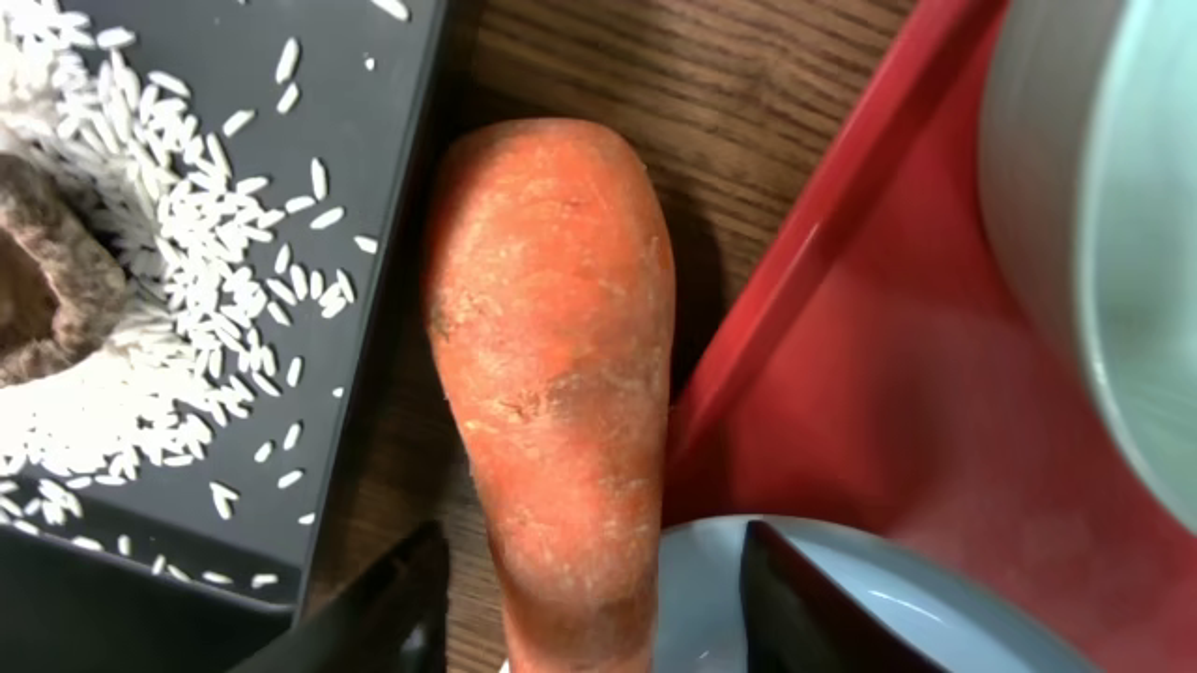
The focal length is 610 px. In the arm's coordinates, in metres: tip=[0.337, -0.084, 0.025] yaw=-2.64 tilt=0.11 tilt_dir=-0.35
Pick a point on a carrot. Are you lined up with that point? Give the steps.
Carrot: pixel (550, 258)
Going straight down, the gripper lands at: (593, 552)
Error right in the image ≈ -0.005 m
Error up in the image ≈ 0.046 m
Image right, in the arm's axes = (cos(yaw), sin(yaw)) = (cos(-2.64), sin(-2.64)) = (-0.877, -0.481)
Image up, in the arm's axes = (-sin(yaw), cos(yaw)) = (0.481, -0.877)
Move = error right · image right + error up · image up = -0.005 · (-0.877, -0.481) + 0.046 · (0.481, -0.877) = (0.027, -0.038) m
Goal = tip + move = (0.337, -0.084) + (0.027, -0.038) = (0.364, -0.122) m
Distance to move = √(0.027² + (-0.038)²) = 0.047 m
Lined up (within 0.02 m)? 0.047 ≥ 0.02, so no
